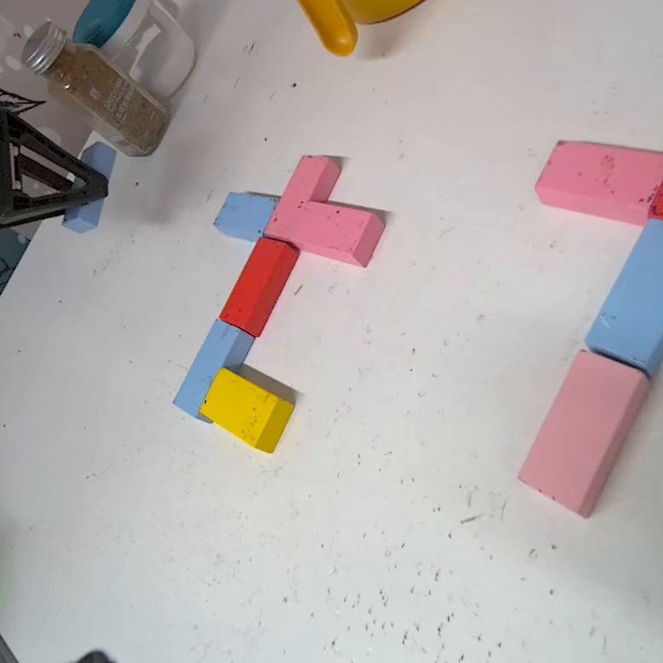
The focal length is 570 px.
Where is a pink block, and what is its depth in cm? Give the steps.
Position in the image: (599, 397)
Edge pixels: (552, 499), (616, 361)
Span in pixels = √((616 − 552)² + (499 − 361)²) = 152 px
Real span ≈ 6.0 cm
Depth = focal length × real span ÷ span in pixels = 570 × 6.0 ÷ 152 = 22.5 cm
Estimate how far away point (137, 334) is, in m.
0.458
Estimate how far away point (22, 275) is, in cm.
61.0
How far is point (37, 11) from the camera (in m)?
0.651
